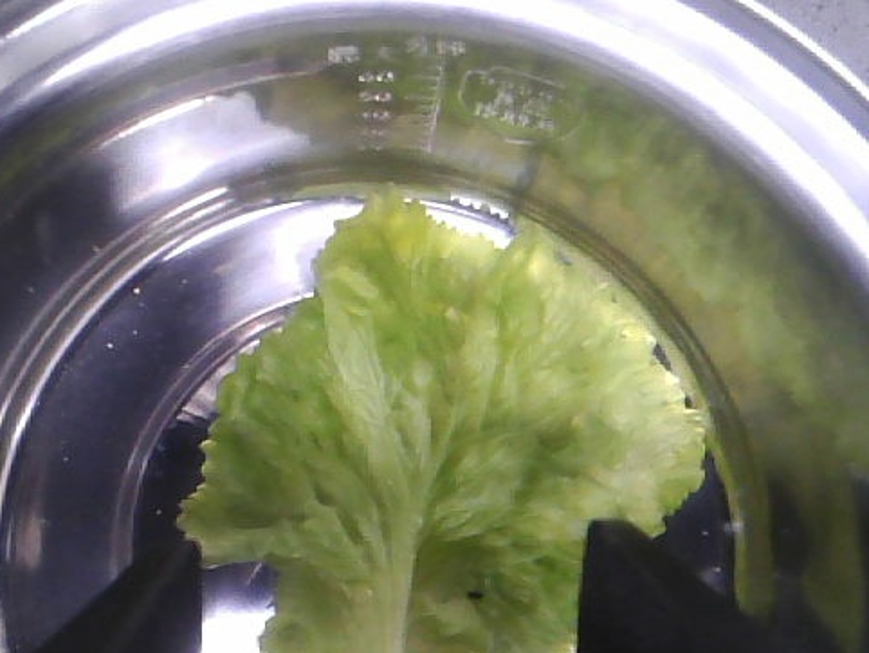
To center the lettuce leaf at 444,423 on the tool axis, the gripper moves 0.6 inches to the right and 0.9 inches down.
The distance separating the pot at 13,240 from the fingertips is 4.2 inches.
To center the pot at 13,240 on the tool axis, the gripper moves 2.8 inches to the left and 1.2 inches up.
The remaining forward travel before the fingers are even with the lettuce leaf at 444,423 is 4.0 inches.
